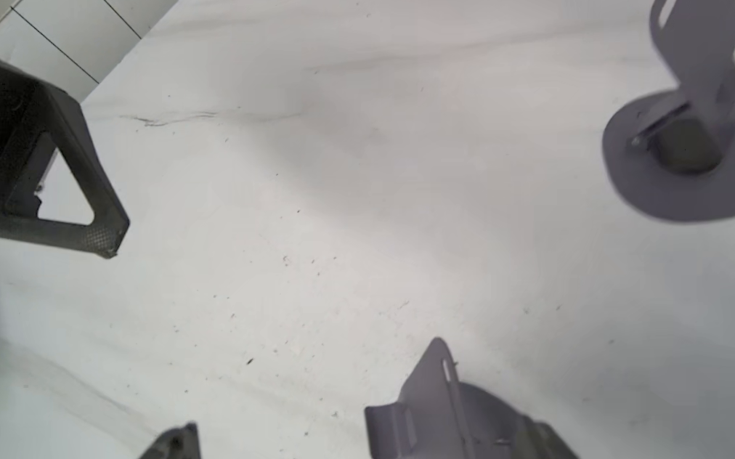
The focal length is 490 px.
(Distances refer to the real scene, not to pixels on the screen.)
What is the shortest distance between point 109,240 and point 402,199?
20.0 centimetres

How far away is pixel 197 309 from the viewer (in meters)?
0.370

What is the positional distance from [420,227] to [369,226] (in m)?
0.037

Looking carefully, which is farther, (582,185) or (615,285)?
(582,185)

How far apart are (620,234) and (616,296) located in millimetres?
34

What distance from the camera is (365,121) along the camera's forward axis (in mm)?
386

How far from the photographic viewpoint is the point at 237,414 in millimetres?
322

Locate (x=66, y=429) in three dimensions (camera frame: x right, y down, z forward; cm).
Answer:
(-22.3, 13.6, 36.9)

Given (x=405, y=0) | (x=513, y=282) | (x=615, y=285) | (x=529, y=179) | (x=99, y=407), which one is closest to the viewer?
(x=615, y=285)

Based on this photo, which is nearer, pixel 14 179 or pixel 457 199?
pixel 14 179

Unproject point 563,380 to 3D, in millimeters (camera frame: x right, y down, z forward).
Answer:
(100, 70, 263)

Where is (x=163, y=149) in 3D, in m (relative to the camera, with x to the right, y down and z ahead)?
(-0.200, -0.074, 0.466)

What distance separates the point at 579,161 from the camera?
1.006 feet

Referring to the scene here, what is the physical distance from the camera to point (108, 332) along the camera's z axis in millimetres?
394

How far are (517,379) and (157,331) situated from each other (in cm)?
26.1

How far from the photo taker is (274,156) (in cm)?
40.7

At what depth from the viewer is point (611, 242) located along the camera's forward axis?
0.281 meters

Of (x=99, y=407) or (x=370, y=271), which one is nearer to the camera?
(x=370, y=271)

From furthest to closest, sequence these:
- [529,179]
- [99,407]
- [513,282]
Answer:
[99,407] → [529,179] → [513,282]

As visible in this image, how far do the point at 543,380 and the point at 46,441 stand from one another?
354 mm

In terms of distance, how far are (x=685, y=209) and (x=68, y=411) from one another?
1.425 ft

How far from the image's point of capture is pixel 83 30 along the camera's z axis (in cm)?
59.1

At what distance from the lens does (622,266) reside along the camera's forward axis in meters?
0.273
